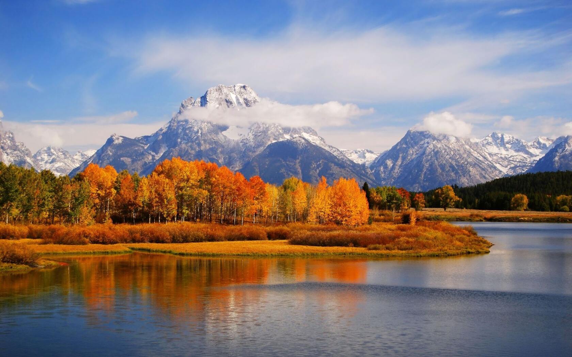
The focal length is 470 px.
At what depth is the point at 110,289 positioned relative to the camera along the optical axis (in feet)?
127

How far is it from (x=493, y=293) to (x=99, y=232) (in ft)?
200

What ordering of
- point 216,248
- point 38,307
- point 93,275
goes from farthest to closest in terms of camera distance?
point 216,248, point 93,275, point 38,307

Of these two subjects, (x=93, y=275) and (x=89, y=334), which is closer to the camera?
(x=89, y=334)

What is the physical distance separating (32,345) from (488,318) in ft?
86.3

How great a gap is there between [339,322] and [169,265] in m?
31.2

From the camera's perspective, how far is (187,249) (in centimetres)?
6975

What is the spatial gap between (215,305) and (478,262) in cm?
4023

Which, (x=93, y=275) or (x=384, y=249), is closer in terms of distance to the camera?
(x=93, y=275)

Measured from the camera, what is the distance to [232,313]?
30312mm

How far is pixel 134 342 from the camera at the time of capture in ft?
78.6

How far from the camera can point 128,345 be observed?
23.4 m

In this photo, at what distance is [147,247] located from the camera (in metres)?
71.9

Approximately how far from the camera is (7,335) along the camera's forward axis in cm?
2462

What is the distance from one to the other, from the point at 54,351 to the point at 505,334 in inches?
929

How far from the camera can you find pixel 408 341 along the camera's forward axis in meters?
24.7

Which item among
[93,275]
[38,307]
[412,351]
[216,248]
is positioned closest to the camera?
[412,351]

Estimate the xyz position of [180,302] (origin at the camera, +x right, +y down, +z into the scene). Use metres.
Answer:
(-7.55, 8.95, 33.69)

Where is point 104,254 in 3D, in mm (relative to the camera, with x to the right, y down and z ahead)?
(-25565, 10778, 66062)

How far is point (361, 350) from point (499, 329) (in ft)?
31.7

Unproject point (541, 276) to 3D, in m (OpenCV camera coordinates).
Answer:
(26.39, 10.09, 48.31)

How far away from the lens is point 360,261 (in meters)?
62.0

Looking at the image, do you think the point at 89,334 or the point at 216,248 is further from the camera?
the point at 216,248
